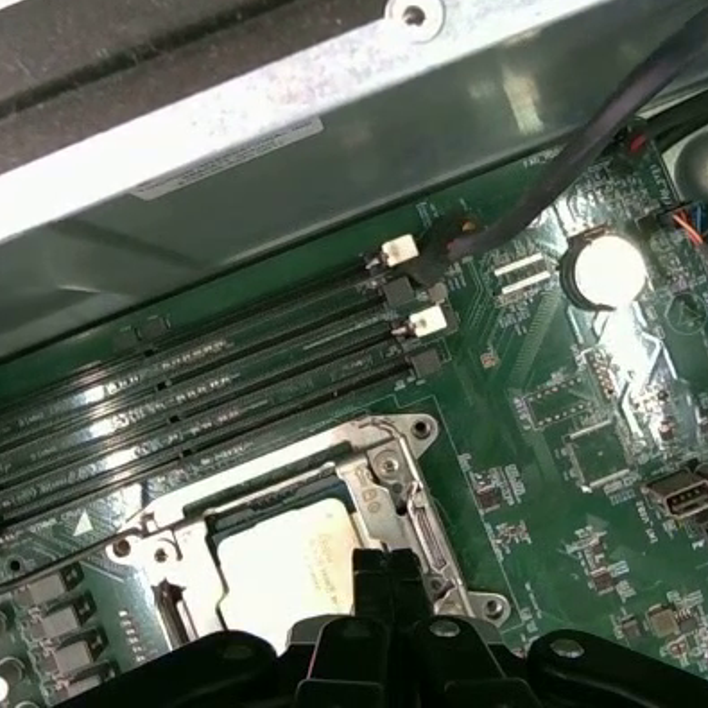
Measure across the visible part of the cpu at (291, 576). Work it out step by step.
True span ~ 4.3 cm
Edges: (218, 610), (355, 547)
Apparent span = sqrt((355 - 218)**2 + (610 - 547)**2) = 151 px
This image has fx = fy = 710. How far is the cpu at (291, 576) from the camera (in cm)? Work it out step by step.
Distance = focal length * true span / apparent span = 710 * 4.3 / 151 = 20.2 cm
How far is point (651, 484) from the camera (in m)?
0.20
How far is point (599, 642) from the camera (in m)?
0.10
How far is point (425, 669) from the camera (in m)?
0.10
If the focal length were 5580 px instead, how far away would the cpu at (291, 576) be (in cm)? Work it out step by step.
Distance = focal length * true span / apparent span = 5580 * 4.3 / 151 = 158.9 cm
